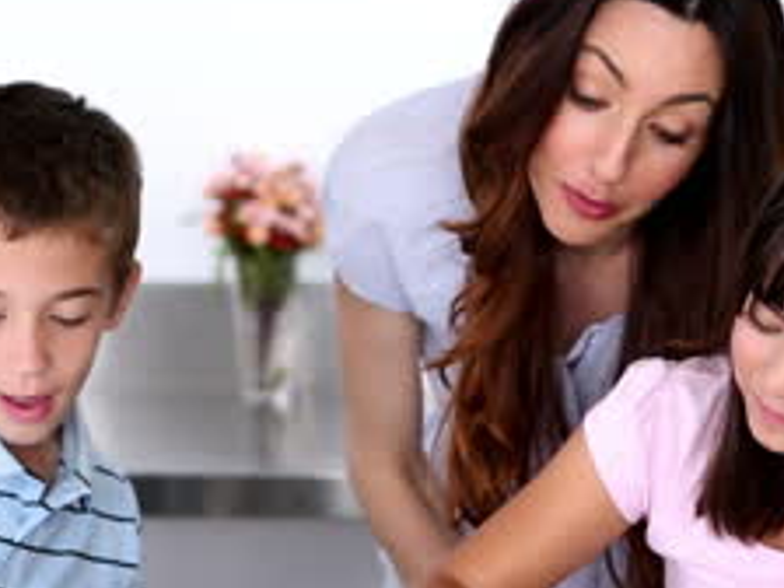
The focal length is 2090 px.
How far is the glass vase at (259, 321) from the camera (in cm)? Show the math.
Opposite edges: (262, 254), (262, 406)
Physical size ≈ 20.2 cm
Apparent size = 406 - 254 = 152 px
Depth = focal length × physical size / apparent size = 2090 × 20.2 / 152 = 277.8 cm
